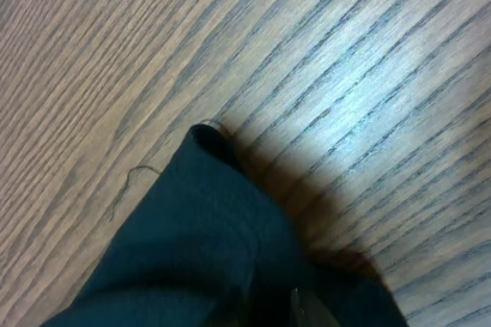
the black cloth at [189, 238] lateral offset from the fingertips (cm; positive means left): 3.3
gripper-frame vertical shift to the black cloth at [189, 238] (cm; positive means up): -2.3
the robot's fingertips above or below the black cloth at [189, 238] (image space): below
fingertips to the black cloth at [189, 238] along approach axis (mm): 61
